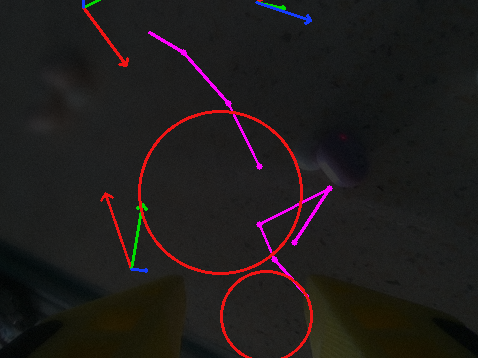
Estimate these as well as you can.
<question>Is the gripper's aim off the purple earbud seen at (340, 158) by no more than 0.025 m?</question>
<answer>No</answer>
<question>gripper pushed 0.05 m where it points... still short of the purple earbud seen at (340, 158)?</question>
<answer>No</answer>
